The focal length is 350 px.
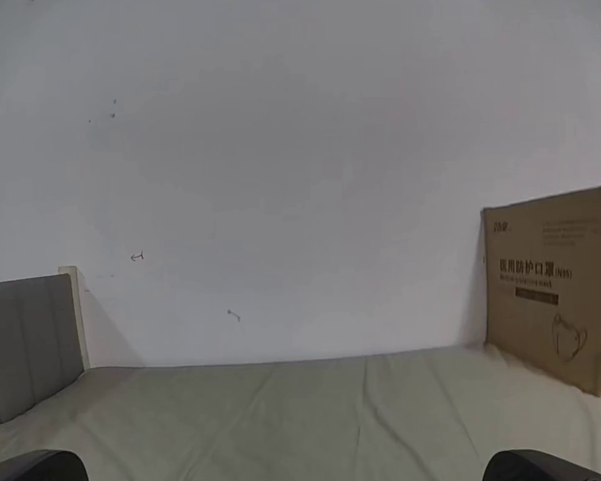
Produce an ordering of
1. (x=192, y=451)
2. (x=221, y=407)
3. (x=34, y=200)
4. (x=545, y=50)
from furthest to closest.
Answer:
(x=545, y=50)
(x=34, y=200)
(x=221, y=407)
(x=192, y=451)

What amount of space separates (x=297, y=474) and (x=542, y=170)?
55.59 inches

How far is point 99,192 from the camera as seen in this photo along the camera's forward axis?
1139mm

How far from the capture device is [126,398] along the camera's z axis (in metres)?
0.806

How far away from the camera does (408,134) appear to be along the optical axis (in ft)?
3.920

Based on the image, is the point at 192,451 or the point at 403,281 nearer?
the point at 192,451

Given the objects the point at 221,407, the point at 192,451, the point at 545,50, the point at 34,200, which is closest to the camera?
the point at 192,451

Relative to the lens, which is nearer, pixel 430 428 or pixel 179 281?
pixel 430 428

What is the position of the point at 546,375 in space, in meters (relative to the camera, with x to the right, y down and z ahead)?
(0.689, 0.349, 0.768)

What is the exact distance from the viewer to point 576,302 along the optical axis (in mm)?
712

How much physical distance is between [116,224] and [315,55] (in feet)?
3.090

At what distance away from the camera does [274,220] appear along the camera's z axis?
3.827 feet

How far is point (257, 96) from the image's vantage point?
3.861 feet

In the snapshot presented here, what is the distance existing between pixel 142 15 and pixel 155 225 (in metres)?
0.900

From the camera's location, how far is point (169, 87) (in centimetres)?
116.4

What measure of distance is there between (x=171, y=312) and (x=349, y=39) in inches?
47.22

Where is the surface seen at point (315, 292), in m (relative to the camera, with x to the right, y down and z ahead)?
(0.051, 0.173, 1.164)

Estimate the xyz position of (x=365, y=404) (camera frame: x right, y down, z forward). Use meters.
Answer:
(0.154, 0.374, 0.737)

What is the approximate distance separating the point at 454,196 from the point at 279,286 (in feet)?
2.313

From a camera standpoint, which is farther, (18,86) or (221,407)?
(18,86)

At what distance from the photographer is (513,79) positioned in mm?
1219

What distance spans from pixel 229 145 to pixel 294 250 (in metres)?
0.425

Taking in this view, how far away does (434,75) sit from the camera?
3.956ft
